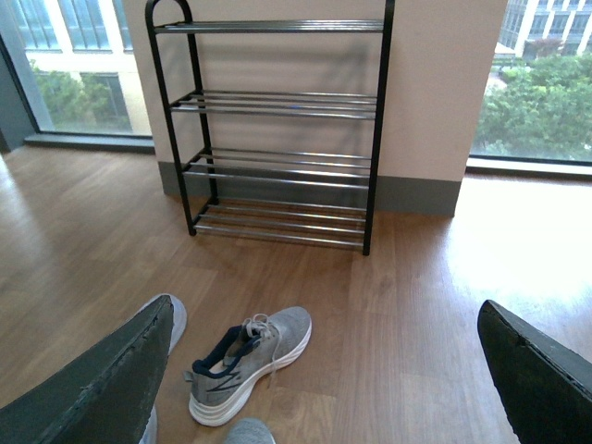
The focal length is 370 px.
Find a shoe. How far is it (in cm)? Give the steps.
Pixel: (265, 344)
Edge pixels: (189, 410), (301, 308)
Size in pixels = √((301 − 189)² + (410 − 308)²) = 151 px
Real size ≈ 26.3 cm
Distance from the camera = focal length × real size / size in pixels = 370 × 26.3 / 151 = 64.4 cm
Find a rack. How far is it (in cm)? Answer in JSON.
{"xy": [289, 219], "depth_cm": 111.4}
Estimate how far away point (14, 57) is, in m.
1.598
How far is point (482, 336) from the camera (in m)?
0.097
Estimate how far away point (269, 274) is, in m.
0.882
